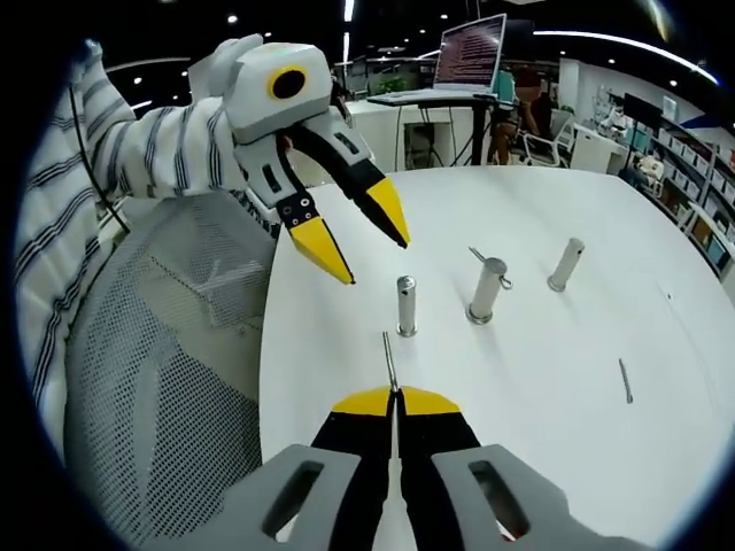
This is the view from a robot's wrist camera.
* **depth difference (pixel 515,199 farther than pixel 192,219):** 159 mm.
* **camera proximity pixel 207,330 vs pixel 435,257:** Pixel 207,330.
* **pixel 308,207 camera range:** 144 mm.
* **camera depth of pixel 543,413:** 144 mm.
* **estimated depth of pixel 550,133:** 1497 mm.
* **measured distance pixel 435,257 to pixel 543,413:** 207 mm.
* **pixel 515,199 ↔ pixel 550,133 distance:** 2060 mm.
